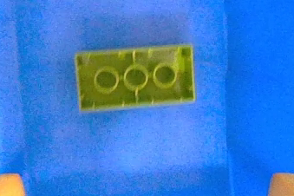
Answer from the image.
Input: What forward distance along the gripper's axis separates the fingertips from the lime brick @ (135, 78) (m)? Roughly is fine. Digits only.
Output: 0.10
